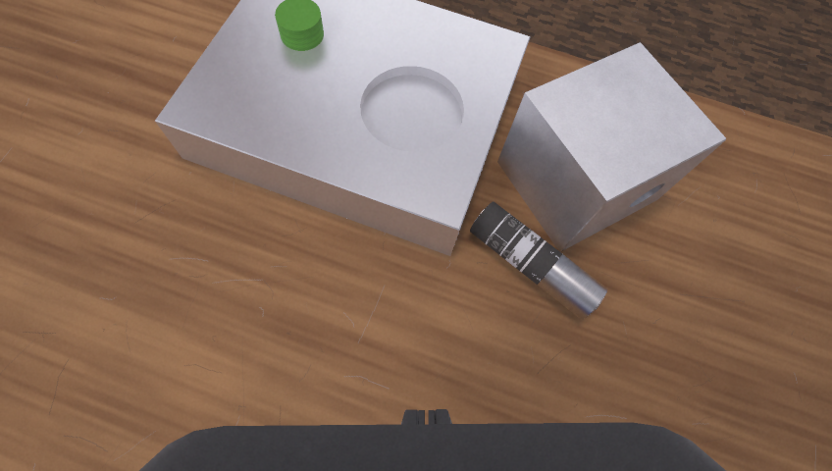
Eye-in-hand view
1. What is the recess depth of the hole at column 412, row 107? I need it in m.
~0.006 m
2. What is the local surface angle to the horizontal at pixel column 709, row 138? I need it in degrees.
~0°
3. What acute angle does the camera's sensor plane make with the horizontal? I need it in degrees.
~23°
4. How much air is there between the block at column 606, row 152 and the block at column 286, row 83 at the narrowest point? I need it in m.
~0.006 m
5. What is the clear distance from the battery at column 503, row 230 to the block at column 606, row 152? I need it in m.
~0.006 m
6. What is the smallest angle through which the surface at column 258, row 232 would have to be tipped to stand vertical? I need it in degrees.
~90°
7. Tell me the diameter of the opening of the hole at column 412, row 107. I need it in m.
~0.048 m
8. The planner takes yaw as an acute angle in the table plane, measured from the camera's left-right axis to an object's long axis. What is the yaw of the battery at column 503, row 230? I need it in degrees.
~41°
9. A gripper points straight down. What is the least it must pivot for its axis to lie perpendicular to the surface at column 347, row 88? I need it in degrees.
~0°
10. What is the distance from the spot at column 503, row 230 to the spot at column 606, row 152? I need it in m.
~0.054 m
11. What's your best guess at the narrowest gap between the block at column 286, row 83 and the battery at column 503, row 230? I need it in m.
~0.004 m
